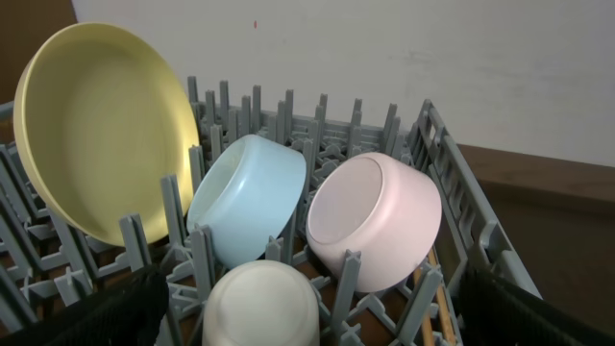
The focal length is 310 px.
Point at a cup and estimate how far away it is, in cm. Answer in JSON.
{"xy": [261, 306], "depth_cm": 15.3}
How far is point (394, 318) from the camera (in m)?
0.260
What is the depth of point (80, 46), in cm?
23.0
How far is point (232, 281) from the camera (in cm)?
16.1
